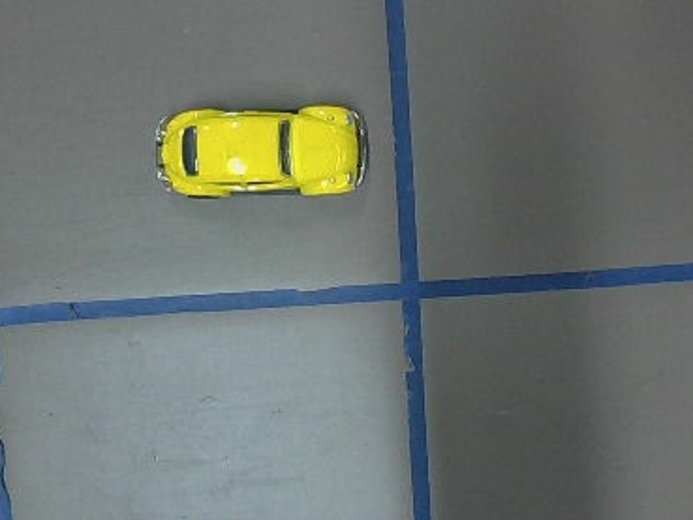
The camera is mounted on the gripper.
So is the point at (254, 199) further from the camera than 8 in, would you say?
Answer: Yes.
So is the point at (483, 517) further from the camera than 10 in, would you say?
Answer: Yes.
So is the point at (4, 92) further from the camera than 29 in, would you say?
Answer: No.
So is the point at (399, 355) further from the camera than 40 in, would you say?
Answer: No.
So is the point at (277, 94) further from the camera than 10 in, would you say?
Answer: Yes.
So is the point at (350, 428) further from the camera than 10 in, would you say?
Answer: Yes.
